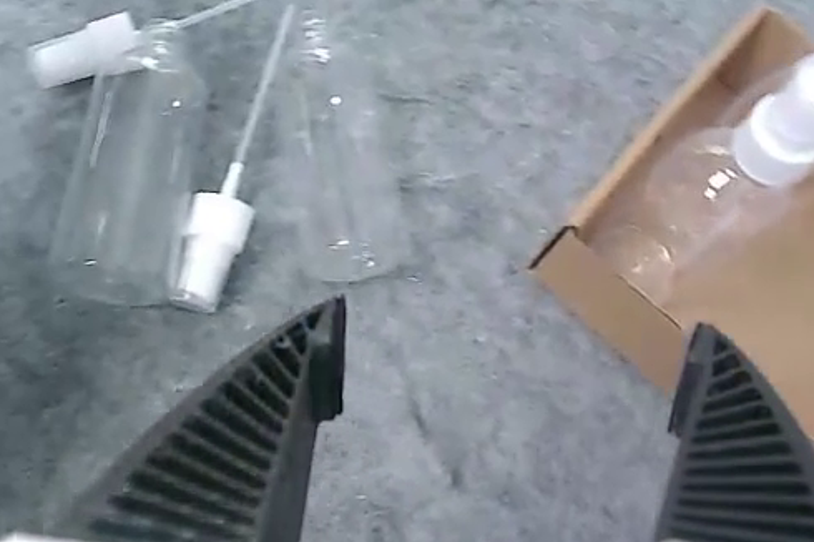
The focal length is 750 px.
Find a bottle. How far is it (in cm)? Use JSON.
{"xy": [118, 236], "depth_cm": 27.7}
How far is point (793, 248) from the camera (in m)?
0.343
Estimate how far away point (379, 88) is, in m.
0.340
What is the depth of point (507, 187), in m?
0.331
